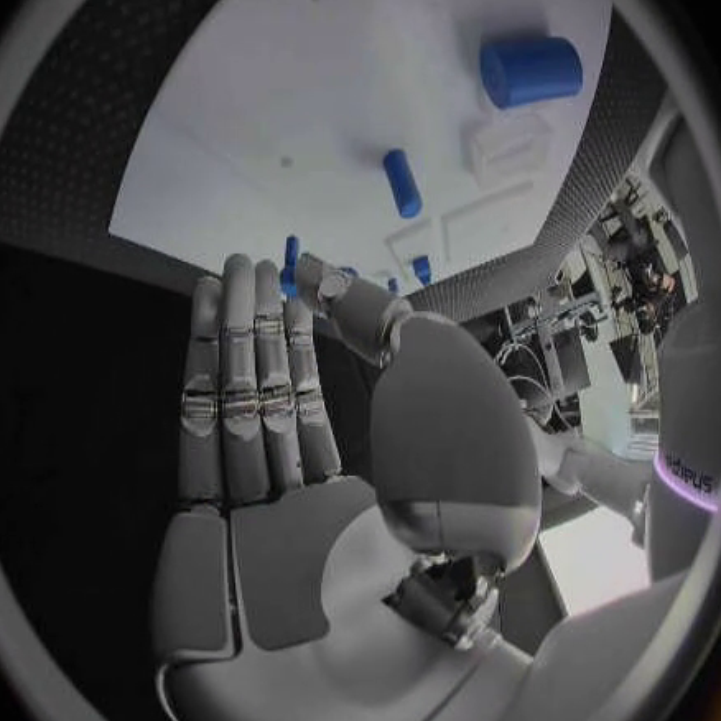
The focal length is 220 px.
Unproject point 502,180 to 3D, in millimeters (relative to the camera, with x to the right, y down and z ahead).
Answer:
(140, -135, 160)

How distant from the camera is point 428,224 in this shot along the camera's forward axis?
0.706 feet

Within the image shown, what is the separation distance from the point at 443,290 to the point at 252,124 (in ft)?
1.305

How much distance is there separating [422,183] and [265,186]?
12.9cm

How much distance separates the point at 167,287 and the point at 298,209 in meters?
0.179

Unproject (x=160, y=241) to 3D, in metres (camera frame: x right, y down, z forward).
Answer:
(-0.174, -0.083, 0.132)

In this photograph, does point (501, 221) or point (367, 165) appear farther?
point (501, 221)

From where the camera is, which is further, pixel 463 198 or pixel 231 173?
pixel 463 198

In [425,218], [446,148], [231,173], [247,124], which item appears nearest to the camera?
[247,124]

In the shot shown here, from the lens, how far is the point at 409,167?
126 millimetres

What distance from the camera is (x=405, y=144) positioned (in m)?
0.127

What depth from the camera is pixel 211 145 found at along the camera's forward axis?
0.292 ft

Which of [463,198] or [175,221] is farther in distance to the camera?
[463,198]

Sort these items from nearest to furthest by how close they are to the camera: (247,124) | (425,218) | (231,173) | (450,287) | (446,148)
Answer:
(247,124) → (231,173) → (446,148) → (425,218) → (450,287)

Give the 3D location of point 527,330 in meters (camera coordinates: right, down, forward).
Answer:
(0.982, -0.132, 1.090)

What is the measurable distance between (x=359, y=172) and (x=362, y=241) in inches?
3.13

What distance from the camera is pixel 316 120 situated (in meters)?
0.101

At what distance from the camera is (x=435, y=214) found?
0.202 m

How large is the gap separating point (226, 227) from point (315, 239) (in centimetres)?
8.5

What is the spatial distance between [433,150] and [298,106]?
0.336 feet

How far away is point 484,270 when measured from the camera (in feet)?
1.202

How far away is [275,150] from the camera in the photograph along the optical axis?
0.362 feet

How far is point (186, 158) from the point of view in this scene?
8.8 centimetres
